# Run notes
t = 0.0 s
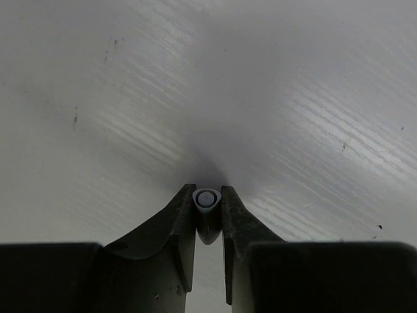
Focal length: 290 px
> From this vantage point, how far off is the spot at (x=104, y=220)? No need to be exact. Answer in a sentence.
From where the picture was taken, the spot at (x=104, y=220) is about 16 cm away.
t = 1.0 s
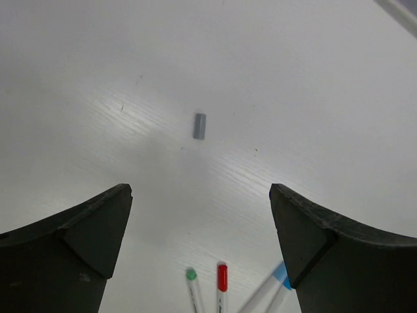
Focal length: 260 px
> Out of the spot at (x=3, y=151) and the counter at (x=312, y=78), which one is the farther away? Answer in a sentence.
In terms of distance to the camera, between the spot at (x=3, y=151) and the counter at (x=312, y=78) the larger belongs to the counter at (x=312, y=78).
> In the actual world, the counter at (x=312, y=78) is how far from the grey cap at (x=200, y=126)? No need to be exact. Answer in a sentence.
Between the counter at (x=312, y=78) and the grey cap at (x=200, y=126), the distance is 17 cm.
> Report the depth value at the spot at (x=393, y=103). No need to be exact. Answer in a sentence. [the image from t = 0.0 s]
The estimated depth of the spot at (x=393, y=103) from the camera is 13 cm.
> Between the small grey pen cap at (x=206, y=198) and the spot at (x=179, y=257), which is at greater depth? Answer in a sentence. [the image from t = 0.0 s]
In terms of distance to the camera, between the small grey pen cap at (x=206, y=198) and the spot at (x=179, y=257) the larger belongs to the small grey pen cap at (x=206, y=198).
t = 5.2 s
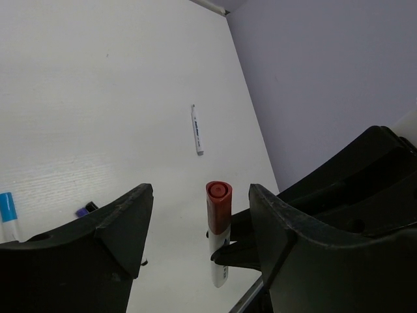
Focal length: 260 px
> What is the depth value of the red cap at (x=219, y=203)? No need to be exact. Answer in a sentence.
The camera's distance to the red cap at (x=219, y=203) comes out to 12 cm.
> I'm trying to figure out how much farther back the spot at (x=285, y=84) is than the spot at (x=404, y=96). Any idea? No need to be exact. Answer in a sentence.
Relative to the camera, the spot at (x=285, y=84) is deeper than the spot at (x=404, y=96) by 16 cm.
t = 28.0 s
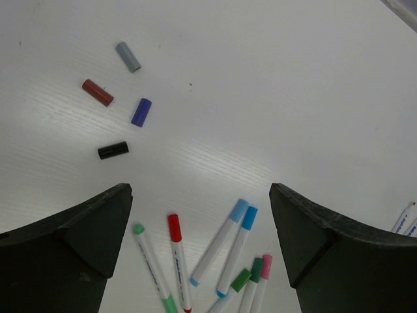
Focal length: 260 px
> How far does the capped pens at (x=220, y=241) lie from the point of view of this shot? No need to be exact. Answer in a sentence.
The camera sees the capped pens at (x=220, y=241) at a depth of 32 cm.
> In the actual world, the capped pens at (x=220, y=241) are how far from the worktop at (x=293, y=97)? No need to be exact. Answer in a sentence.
In the real scene, the capped pens at (x=220, y=241) and the worktop at (x=293, y=97) are separated by 22 cm, point to point.
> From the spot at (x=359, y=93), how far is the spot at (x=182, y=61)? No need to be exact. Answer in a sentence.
The spot at (x=182, y=61) lies at a distance from the spot at (x=359, y=93) of about 29 cm.
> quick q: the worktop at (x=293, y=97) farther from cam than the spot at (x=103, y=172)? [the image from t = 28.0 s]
yes
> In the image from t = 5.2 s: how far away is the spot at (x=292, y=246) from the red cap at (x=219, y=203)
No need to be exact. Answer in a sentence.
distance from the red cap at (x=219, y=203) to the spot at (x=292, y=246) is roughly 5 cm
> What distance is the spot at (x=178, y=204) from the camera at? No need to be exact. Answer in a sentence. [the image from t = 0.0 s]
From the lens, the spot at (x=178, y=204) is about 11 cm away.
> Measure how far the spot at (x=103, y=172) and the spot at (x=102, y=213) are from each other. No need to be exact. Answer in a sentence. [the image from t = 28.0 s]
The direct distance between the spot at (x=103, y=172) and the spot at (x=102, y=213) works out to 17 cm.
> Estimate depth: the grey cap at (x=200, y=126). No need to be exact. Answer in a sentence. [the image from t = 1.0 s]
Seen from the camera, the grey cap at (x=200, y=126) lies at a depth of 31 cm.
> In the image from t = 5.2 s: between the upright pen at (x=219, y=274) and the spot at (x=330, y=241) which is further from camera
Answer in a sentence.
Measured from the camera, the farther of the upright pen at (x=219, y=274) and the spot at (x=330, y=241) is the upright pen at (x=219, y=274).
